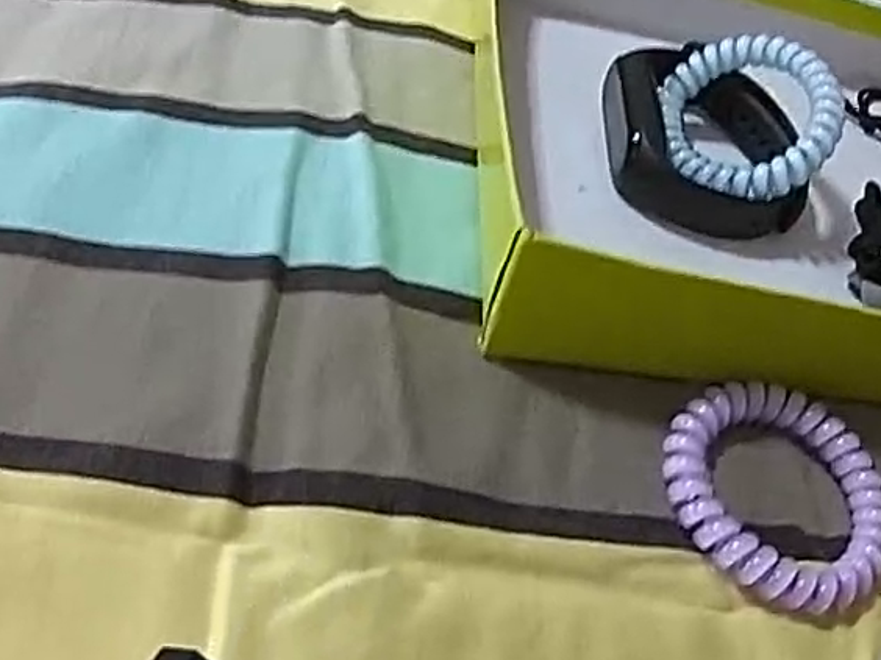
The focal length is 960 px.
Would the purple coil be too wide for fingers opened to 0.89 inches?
Yes
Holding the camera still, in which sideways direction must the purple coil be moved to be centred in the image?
left
